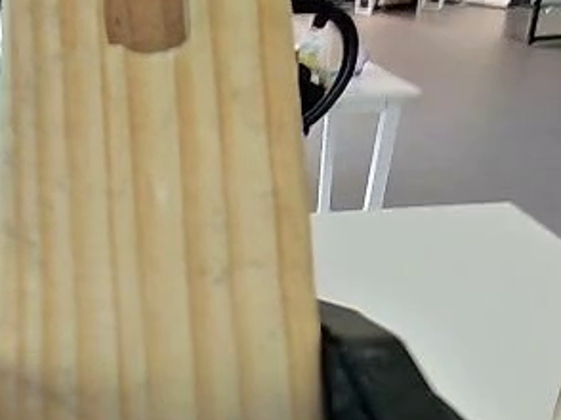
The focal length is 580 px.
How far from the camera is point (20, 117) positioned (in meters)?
0.076

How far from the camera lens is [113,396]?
6.9cm

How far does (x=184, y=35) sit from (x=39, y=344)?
0.165ft

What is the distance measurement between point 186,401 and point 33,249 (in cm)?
2.8

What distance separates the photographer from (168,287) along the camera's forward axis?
0.074 metres

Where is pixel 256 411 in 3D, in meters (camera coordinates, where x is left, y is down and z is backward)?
(0.003, 0.025, -0.071)

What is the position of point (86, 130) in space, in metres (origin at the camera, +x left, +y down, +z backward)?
(0.027, -0.011, -0.077)

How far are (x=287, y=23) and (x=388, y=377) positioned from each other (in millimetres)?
50

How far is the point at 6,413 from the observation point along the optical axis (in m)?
0.065

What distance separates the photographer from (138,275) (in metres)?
0.074

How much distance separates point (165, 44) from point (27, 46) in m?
0.020

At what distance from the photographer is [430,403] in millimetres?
69

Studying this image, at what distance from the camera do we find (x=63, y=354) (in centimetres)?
6.9

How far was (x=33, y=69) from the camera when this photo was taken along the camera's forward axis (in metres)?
0.078

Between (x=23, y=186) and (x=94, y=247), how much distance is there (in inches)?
0.51

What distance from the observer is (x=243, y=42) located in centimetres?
8.4

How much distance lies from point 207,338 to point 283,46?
0.138 ft

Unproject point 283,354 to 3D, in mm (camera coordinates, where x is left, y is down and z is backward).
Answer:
(0, 18, -74)
